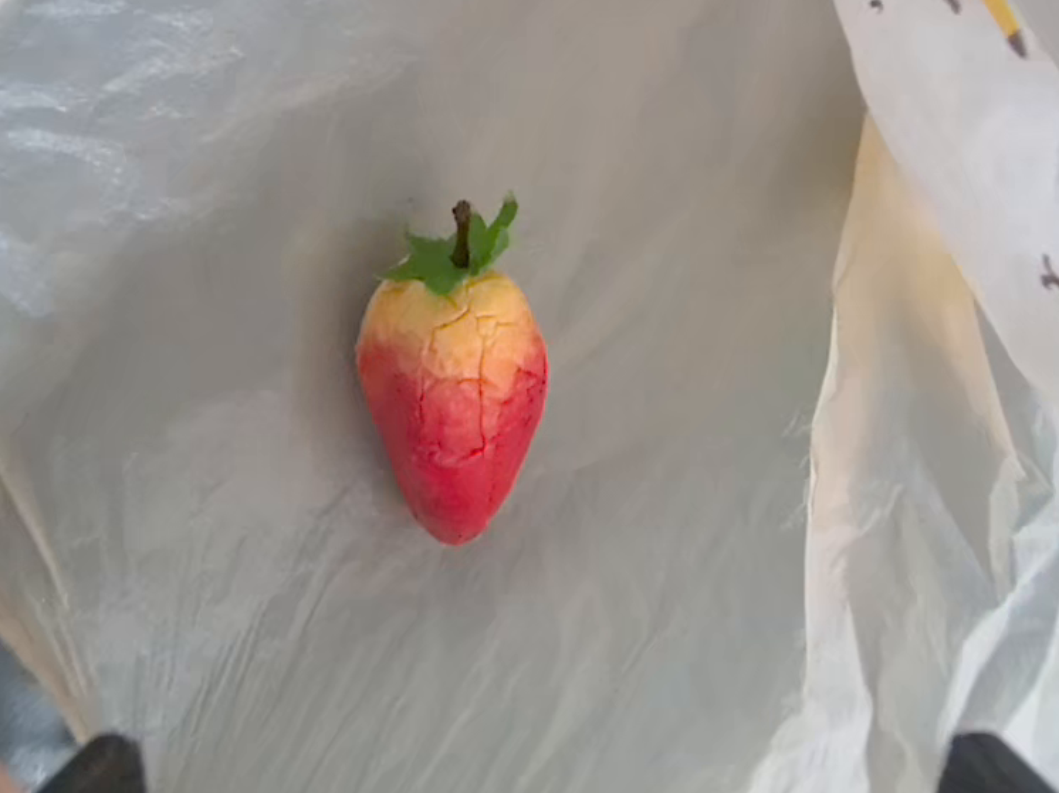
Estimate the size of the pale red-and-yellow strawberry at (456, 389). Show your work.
True size ~ 7.5 cm
Edges: (427, 237), (484, 528)
Size in pixels = sqrt((484 - 427)**2 + (528 - 237)**2) = 297 px
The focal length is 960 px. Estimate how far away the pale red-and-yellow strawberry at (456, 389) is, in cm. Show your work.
Depth = focal length * true size / size in pixels = 960 * 7.5 / 297 = 24.2 cm
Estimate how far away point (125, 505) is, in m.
0.229
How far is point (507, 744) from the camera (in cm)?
29.2
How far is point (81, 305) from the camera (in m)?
0.223
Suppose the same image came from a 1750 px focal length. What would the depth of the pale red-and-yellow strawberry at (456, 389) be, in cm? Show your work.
Depth = focal length * true size / size in pixels = 1750 * 7.5 / 297 = 44.2 cm
